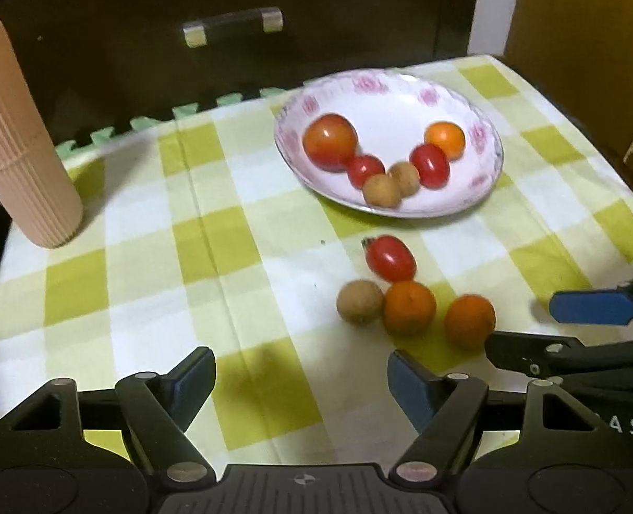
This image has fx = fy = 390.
* **depth at the spot at pixel (422, 7) (inches):** 13.6
* **the spot at pixel (82, 238) camera distance (inches):** 10.7
* **the spot at pixel (1, 299) / the spot at pixel (82, 238) distance (inches):** 3.5
* **distance from the spot at pixel (361, 430) to the spot at pixel (422, 7) (inches):** 15.9
* **the spot at pixel (308, 346) depth estimate (inches):** 9.0
* **sensor-to-spot at pixel (361, 430) distance (inches):** 7.8
* **the spot at pixel (1, 299) or the spot at pixel (77, 439) nearer camera:** spot at pixel (77, 439)
* **the spot at pixel (7, 302) z-depth (inches):** 9.2
